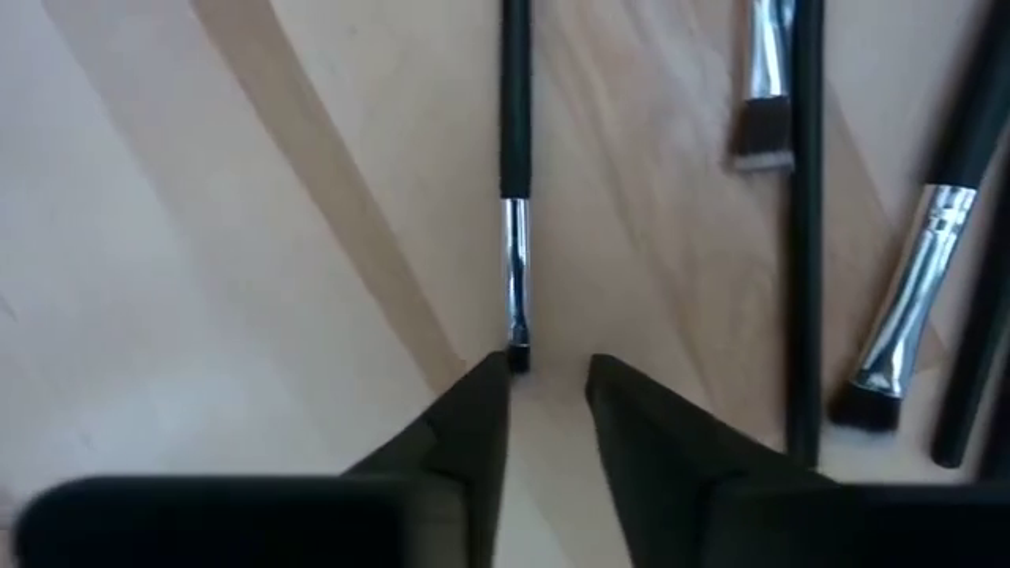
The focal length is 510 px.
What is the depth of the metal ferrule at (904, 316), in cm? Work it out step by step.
Real size ≈ 4.0 cm
Edge pixels: (877, 392), (952, 186)
Size in pixels = √((952 - 877)² + (392 - 186)²) = 219 px
Distance = focal length × real size / size in pixels = 510 × 4.0 / 219 = 9.3 cm
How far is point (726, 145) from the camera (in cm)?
9.2
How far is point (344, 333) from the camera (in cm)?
10.3
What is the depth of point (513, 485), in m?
0.107
